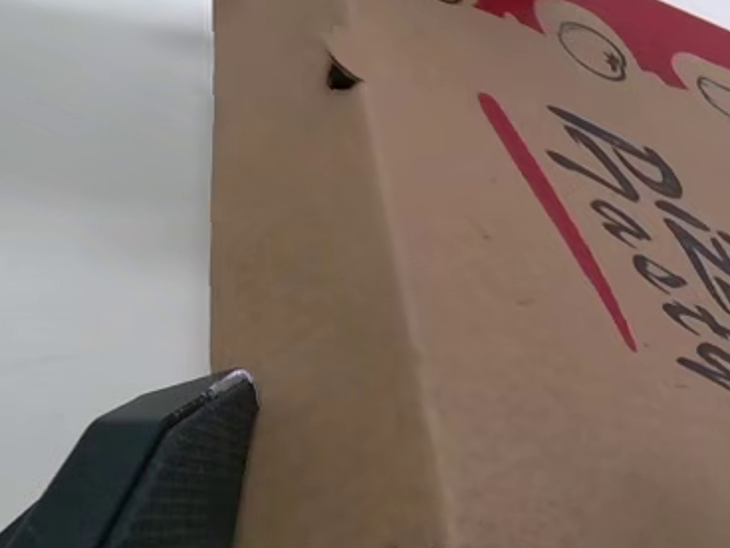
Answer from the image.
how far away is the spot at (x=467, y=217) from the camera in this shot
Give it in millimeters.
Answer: Approximately 118 mm.
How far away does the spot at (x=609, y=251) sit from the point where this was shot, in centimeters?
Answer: Approximately 13.4 cm.
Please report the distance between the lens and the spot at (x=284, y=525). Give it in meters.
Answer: Approximately 0.090 m.
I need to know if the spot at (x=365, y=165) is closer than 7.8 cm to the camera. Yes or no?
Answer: No.
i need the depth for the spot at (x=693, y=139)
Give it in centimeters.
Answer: Approximately 18.2 cm.
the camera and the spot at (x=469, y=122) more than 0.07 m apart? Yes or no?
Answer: Yes.
